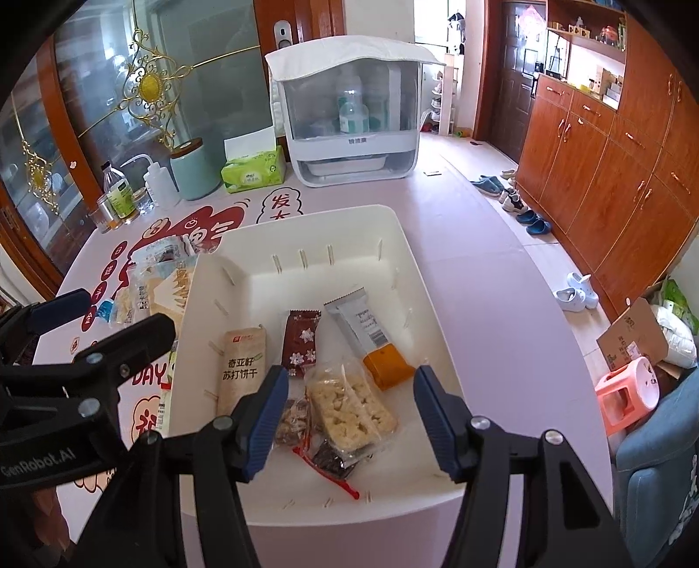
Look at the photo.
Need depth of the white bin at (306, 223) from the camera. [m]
Close to 0.314 m.
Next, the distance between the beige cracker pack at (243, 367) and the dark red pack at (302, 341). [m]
They're about 0.073 m apart.
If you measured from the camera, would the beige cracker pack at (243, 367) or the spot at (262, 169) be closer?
The beige cracker pack at (243, 367), I think.
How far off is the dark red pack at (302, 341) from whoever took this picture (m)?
The depth is 0.288 m.
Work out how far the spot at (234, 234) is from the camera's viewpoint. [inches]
About 12.1 in from the camera.
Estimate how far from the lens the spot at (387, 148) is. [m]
Depth: 0.430 m.
